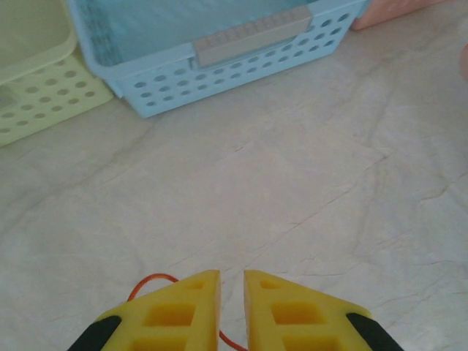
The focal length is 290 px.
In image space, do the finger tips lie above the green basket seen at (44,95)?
no
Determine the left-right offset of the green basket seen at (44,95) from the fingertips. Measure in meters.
left by 0.139 m
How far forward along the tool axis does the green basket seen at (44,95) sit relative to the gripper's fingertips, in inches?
5.9 in
